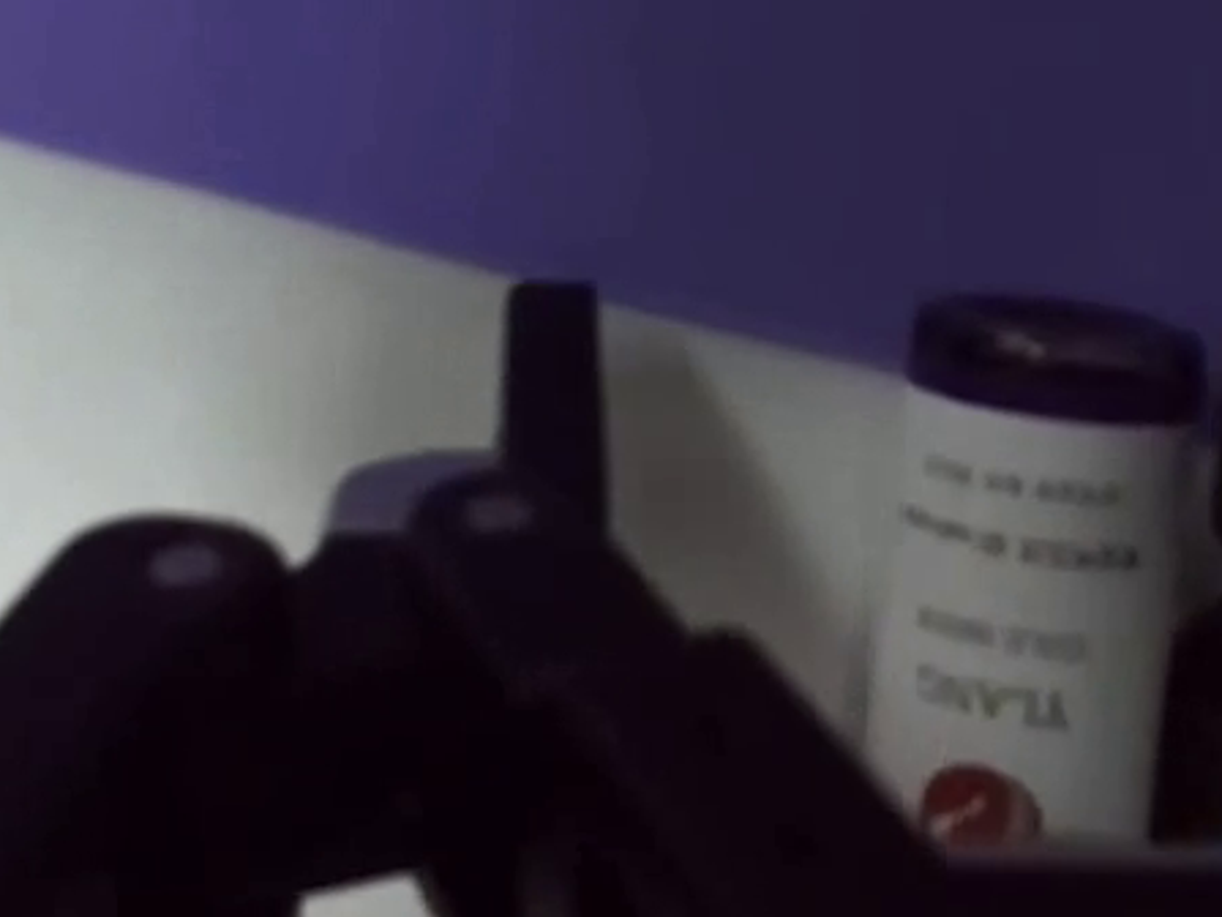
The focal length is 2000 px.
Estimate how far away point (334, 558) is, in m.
0.128
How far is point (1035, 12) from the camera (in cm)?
17.9
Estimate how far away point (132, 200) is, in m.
0.175
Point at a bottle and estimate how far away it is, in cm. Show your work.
Pixel: (1056, 388)
Edges: (885, 557), (1174, 595)
Size in pixels = sqrt((1174 - 885)^2 + (595 - 557)^2) = 291 px
Physical size: about 2.3 cm
Distance = focal length * physical size / size in pixels = 2000 * 2.3 / 291 = 15.8 cm
